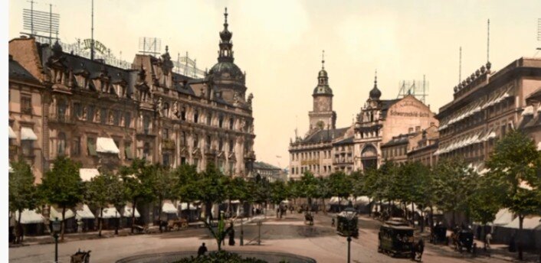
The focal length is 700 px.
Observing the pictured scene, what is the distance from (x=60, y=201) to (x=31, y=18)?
14320mm

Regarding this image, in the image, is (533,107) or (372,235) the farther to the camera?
(372,235)

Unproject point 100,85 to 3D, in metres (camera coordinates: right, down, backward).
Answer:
(-14.41, -3.92, -59.12)

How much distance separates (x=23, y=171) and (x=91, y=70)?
18.3m

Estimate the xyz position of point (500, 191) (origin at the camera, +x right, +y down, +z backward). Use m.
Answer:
(13.22, 3.46, -40.28)

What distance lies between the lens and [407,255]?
132 feet

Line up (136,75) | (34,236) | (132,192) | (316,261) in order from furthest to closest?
(136,75) → (132,192) → (34,236) → (316,261)

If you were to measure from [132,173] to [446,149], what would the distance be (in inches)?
1220

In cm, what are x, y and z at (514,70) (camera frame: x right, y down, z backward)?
(1699, -424, -4869)

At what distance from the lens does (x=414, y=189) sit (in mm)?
63906

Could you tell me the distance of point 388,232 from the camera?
136ft

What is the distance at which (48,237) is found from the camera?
45500 millimetres

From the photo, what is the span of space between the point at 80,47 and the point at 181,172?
20.1 m

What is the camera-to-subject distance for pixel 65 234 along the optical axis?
4925cm

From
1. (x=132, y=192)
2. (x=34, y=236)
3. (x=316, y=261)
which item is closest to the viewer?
(x=316, y=261)

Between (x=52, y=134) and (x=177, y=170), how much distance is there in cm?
1985

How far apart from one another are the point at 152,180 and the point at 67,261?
79.3 ft

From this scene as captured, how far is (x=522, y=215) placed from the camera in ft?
130

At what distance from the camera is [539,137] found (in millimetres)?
44156

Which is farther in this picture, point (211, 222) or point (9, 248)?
point (211, 222)

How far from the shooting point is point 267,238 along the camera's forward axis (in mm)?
52125

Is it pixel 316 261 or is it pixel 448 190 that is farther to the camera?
pixel 448 190

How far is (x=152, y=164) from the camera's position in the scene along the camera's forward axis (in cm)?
6562
